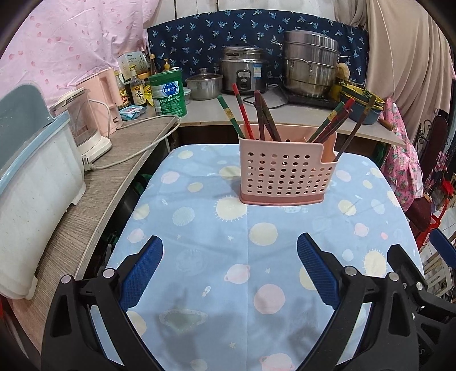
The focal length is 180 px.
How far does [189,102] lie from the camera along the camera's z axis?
0.759 metres

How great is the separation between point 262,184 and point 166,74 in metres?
0.495

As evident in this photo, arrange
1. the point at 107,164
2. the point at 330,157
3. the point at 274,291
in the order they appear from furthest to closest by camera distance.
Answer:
the point at 107,164 > the point at 330,157 > the point at 274,291

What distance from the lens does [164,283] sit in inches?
9.43

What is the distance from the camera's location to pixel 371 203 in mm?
321

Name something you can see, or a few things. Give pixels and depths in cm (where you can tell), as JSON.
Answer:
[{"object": "blender", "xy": [86, 125], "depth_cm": 45.4}, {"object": "blue patterned tablecloth", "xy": [228, 257], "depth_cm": 27.2}, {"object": "pink perforated utensil basket", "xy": [285, 174], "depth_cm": 29.4}, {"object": "steel steamer pot", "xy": [310, 66], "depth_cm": 55.5}, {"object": "green tin", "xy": [167, 94], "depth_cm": 53.4}, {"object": "white-and-blue appliance", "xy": [31, 194]}]

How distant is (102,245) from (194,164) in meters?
0.408

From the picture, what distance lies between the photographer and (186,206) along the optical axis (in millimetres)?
356

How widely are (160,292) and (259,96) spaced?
316 mm

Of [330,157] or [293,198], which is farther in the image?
[293,198]

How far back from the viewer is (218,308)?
211 millimetres

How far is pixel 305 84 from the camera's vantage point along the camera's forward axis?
0.634 meters

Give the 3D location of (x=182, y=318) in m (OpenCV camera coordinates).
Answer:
(-0.068, 0.197, 0.198)

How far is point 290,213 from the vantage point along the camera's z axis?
32.7 centimetres

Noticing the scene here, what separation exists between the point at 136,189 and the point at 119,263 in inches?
13.93

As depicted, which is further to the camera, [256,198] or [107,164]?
[107,164]

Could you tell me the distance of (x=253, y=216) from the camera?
0.330m

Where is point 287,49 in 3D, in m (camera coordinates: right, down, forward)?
(0.265, -0.611, 0.583)
